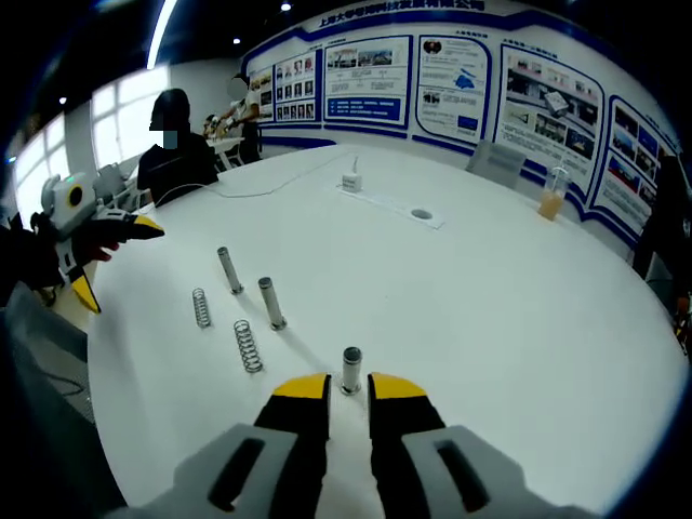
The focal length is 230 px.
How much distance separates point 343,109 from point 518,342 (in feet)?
9.392

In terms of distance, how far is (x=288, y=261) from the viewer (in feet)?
0.955

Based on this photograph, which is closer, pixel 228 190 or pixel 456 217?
pixel 456 217

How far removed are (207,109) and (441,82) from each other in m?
4.137

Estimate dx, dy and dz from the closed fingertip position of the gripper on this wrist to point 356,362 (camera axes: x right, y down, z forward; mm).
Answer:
(0, -5, 1)

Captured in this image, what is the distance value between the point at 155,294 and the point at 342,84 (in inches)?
111.90

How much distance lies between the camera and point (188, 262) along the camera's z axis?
0.924ft

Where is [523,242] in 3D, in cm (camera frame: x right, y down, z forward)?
(35.5, -4.9, 36.3)

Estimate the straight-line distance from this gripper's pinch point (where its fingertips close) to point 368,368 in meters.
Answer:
0.061

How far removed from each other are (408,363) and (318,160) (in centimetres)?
74.1

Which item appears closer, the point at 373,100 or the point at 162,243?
the point at 162,243

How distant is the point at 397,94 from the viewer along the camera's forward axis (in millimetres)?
1754

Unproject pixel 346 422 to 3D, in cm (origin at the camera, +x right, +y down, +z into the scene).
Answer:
(-0.3, 11.7, 14.2)

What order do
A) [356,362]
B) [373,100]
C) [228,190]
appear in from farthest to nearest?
1. [373,100]
2. [228,190]
3. [356,362]

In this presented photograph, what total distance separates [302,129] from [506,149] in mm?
2766

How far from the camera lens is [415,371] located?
6.97 inches

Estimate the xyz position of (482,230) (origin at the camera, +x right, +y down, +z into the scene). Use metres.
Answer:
(0.257, -0.070, 0.383)

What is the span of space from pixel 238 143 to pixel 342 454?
7.664 ft

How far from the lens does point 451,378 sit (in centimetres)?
16.9

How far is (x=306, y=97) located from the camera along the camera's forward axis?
8.101 ft

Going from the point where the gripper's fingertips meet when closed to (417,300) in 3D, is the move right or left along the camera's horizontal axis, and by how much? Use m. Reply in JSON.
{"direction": "right", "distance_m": 0.072}

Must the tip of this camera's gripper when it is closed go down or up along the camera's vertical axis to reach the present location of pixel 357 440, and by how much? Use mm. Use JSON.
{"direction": "down", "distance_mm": 65}

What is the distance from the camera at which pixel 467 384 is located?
16.3 centimetres

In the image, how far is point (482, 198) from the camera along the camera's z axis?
54.0 centimetres

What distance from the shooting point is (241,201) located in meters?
0.451

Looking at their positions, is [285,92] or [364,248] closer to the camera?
[364,248]

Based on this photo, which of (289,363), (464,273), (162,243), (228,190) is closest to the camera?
(289,363)
